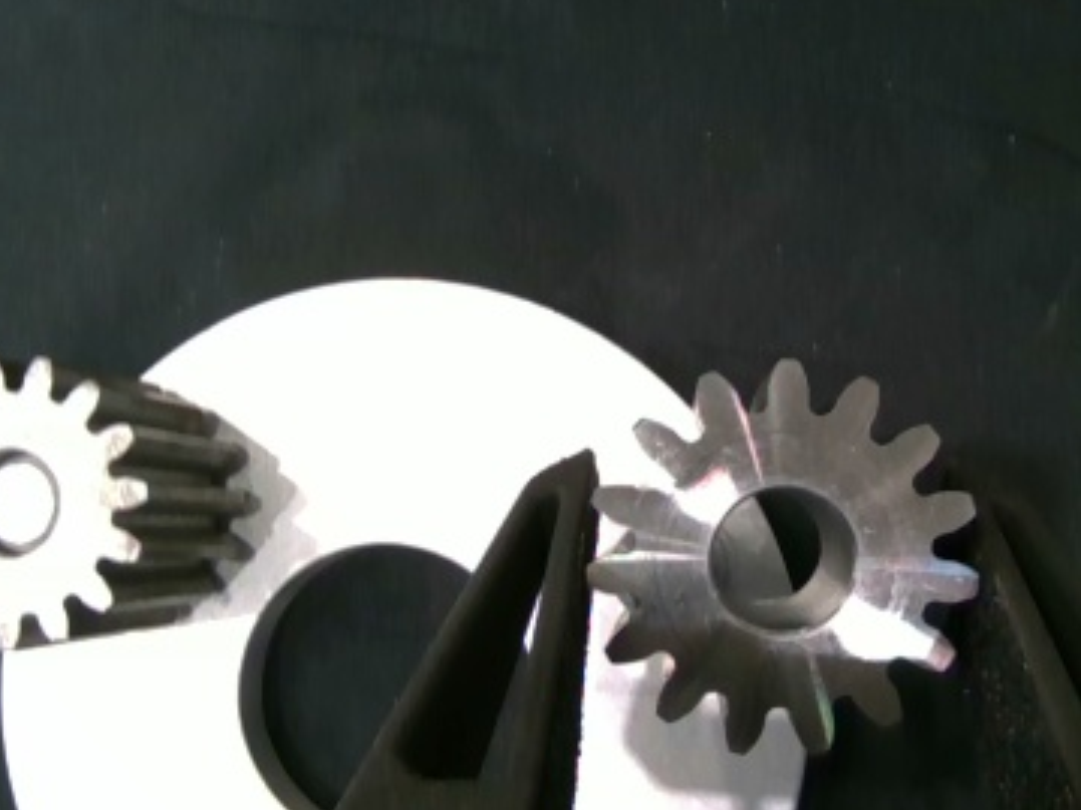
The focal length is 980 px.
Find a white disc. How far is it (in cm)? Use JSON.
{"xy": [414, 386], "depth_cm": 15.9}
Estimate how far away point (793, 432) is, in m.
0.111
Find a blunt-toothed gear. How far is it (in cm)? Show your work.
Pixel: (781, 639)
Edges: (784, 362), (784, 706)
Size in the image = 706 - 362 = 344 px
Actual size ~ 3.9 cm
Distance = focal length * actual size / size in the image = 980 * 3.9 / 344 = 11.1 cm
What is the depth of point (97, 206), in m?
0.174
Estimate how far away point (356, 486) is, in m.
0.160
